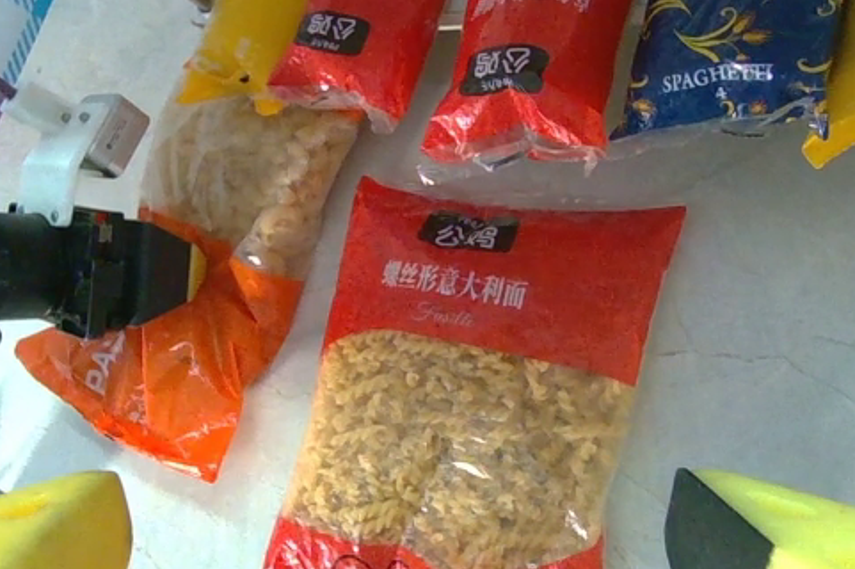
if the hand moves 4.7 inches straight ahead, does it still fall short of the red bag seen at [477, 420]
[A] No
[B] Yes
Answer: B
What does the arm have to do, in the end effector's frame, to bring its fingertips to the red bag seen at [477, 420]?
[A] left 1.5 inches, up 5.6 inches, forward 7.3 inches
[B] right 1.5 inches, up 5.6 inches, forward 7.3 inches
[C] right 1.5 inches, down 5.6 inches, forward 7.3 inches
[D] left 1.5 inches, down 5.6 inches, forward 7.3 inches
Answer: C
